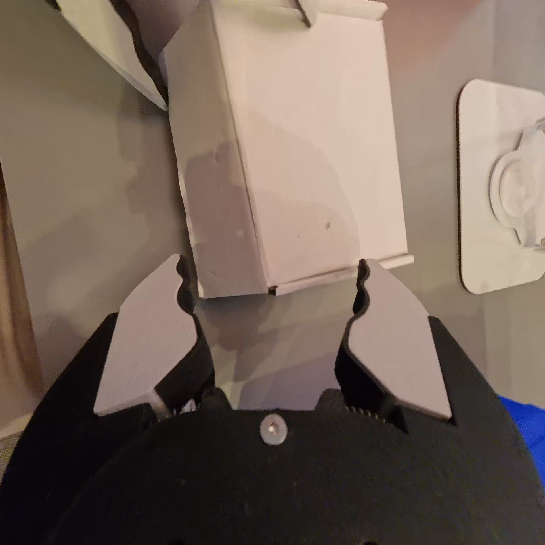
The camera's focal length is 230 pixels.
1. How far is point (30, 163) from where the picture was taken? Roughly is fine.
Roughly 0.13 metres.
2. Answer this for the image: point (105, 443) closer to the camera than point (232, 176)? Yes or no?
Yes.
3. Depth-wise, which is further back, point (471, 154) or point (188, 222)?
Point (471, 154).
